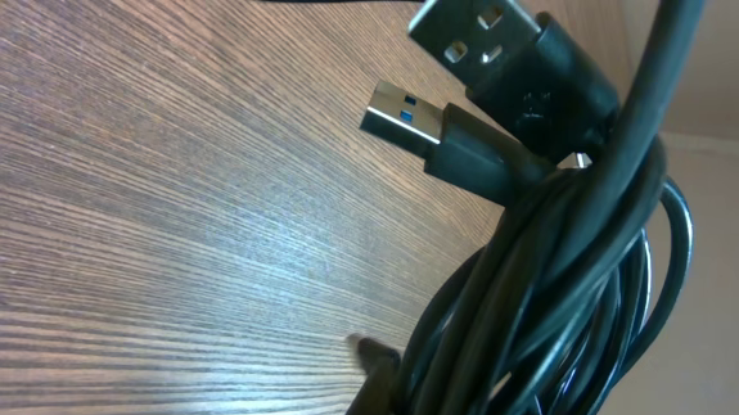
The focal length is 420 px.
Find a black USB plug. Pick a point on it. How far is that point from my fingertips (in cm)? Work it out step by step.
Where the fingertips would meet: pixel (408, 379), depth ≈ 9.5 cm
Black USB plug: pixel (478, 159), depth ≈ 9.1 cm
Ahead = object depth - fingertip depth = 9.1 - 9.5 = -0.4 cm
Right of the fingertips ≈ 1.5 cm
Down from the fingertips ≈ -5.0 cm
Total distance = sqrt(ahead^2 + right^2 + down^2) = sqrt((-0.4)^2 + 1.5^2 + (-5.0)^2) = 5.2 cm
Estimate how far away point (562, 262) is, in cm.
7.4
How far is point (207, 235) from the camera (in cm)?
21.4
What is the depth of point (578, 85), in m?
0.090
